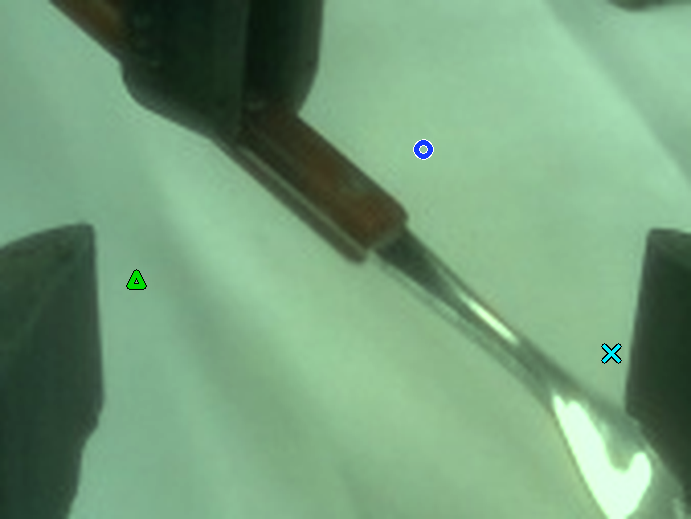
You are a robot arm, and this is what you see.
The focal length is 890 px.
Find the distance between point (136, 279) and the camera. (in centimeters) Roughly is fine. 21 cm.
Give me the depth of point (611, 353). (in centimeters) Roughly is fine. 23 cm.
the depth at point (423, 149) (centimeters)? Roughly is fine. 25 cm.
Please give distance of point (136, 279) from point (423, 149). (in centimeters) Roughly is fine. 9 cm.
